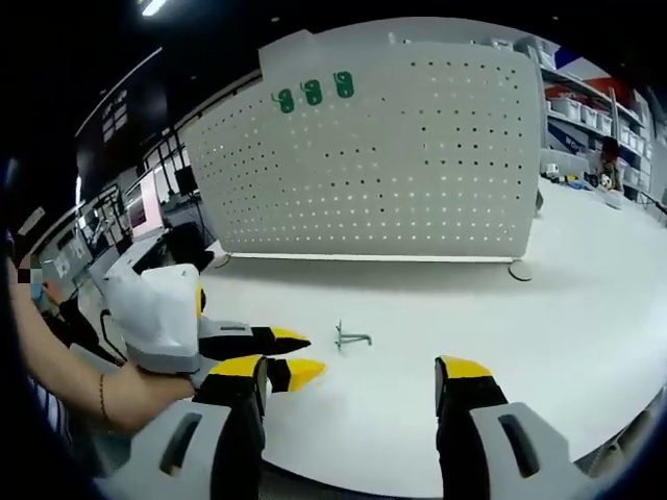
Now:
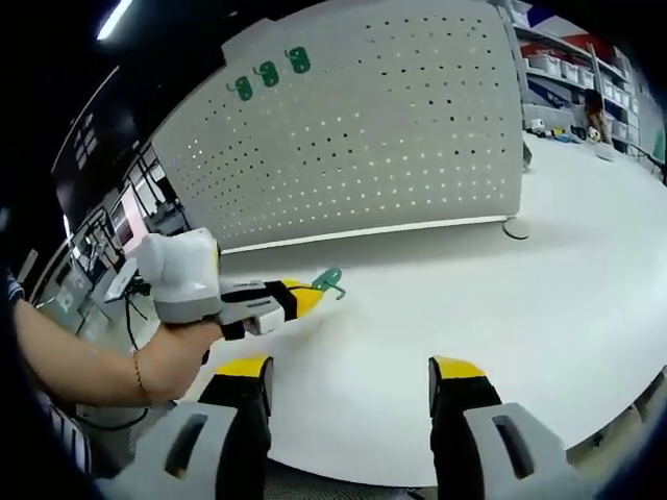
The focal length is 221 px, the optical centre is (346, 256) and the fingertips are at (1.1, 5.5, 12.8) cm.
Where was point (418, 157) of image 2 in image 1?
[438, 195]
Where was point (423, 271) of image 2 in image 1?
[429, 301]
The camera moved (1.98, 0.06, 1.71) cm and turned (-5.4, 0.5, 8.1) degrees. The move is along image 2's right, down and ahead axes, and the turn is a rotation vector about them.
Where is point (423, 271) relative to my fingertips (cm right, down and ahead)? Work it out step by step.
Same point in image 1: (429, 301)
Lens distortion: small
Corrected for the turn = (429, 301) rotated by (5.4, -0.5, -8.1) degrees = (430, 268)
Parallax in x = 430 - 423 = 7 px, too small to triangulate
Estimated depth ~ 29.2 cm
Right of the camera ~ 10.6 cm
Down from the camera ~ 2.1 cm
From the fingertips = (right, down, depth) - fingertips = (10.6, 2.1, 29.2) - (1.1, 5.5, 12.8) = (9.5, -3.4, 16.4) cm
Would closing now pinch that exact spot? no
